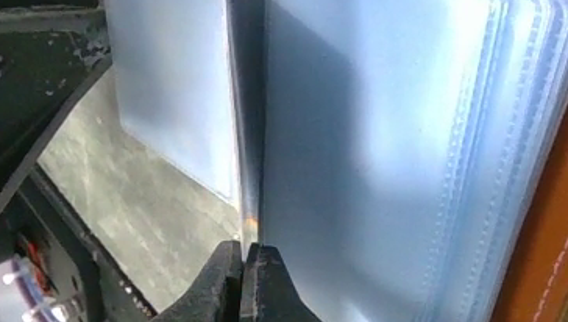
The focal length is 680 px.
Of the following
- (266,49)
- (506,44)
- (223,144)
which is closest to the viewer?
(506,44)

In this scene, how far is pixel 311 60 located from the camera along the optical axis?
0.432 feet

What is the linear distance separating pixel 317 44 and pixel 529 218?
50mm

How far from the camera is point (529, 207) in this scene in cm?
10.6

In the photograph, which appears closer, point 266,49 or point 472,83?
point 472,83

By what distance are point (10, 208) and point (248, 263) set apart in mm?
294

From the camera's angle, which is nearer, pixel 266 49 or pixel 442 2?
pixel 442 2

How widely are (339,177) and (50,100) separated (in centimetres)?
10.5

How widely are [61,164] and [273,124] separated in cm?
21.1

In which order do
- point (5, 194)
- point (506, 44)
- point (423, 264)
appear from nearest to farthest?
1. point (506, 44)
2. point (423, 264)
3. point (5, 194)

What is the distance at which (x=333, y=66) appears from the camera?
12.7 cm

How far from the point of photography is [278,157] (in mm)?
150

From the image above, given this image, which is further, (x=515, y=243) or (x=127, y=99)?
(x=127, y=99)

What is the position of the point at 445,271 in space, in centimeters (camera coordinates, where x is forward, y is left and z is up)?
(11.8, -2.8, -1.9)

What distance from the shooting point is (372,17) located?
11.4 cm

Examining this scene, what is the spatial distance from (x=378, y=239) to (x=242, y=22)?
5.3 cm

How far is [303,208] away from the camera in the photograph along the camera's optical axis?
0.147 metres

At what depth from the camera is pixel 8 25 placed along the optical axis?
0.596 ft

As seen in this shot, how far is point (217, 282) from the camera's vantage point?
0.115 m

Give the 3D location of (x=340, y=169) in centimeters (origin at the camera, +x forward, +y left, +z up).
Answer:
(13.3, -1.1, -0.2)

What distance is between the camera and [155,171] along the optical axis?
0.807 feet

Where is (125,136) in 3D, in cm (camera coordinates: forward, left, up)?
(25.5, 6.0, 0.9)
